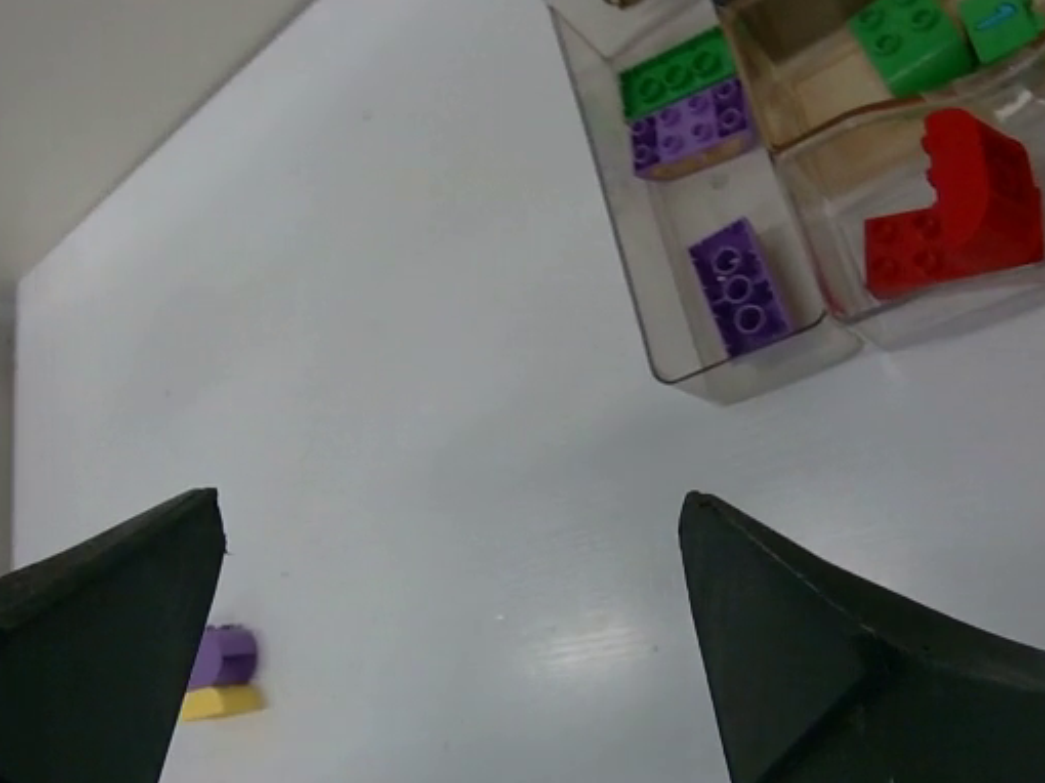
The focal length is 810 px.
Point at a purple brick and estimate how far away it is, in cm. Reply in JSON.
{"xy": [744, 302], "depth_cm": 36.9}
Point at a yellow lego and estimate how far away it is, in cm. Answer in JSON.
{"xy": [212, 702], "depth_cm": 54.9}
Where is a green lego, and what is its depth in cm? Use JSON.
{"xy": [914, 44], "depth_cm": 34.3}
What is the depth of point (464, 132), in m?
0.535
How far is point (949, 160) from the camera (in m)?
0.297
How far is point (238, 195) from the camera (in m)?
0.690
